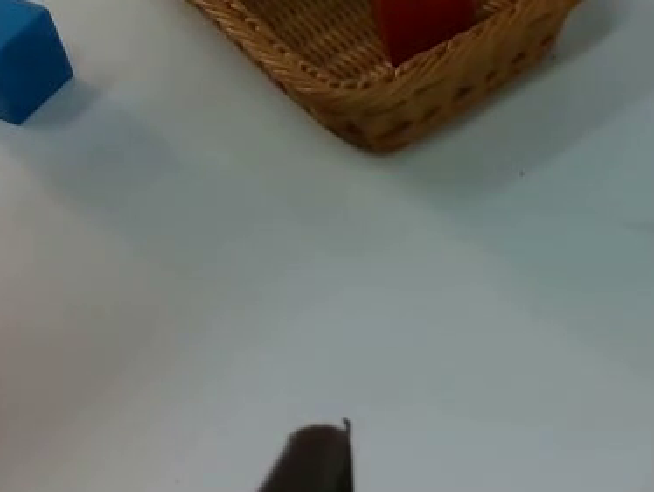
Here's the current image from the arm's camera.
* **the point at [408, 394]/the point at [586, 60] farther from lens:** point at [586, 60]
* **distance from the point at [408, 394] to the point at [310, 98] (centimeters):** 15
* **sensor-to-point at [222, 186] distance (centimeters):** 56
* **the point at [499, 77] z distance from camera (centimeters):** 57
* **the point at [310, 98] depth (centimeters):** 52
* **the point at [313, 237] depth from viewpoint (centimeters):** 53
